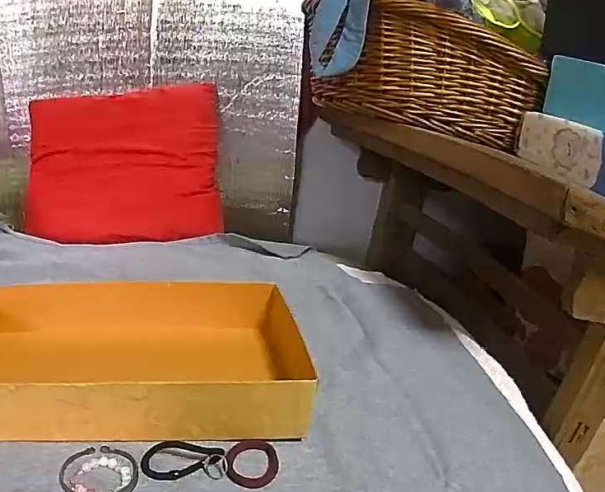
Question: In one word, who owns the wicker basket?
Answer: Unknown

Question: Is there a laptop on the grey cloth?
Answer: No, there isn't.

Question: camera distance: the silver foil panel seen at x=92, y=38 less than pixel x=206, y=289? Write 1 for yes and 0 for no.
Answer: 0

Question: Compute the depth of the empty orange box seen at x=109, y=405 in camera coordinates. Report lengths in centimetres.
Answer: Maybe 36.3 cm.

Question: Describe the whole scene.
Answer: An open orange box sits on a surface covered with grey cloth, with a few small loop-shaped items and a beaded bracelet in front of it. Behind it, a red cushion leans against a shiny silver panel. To the right, a wicker basket and some other items rest on a wooden bench.

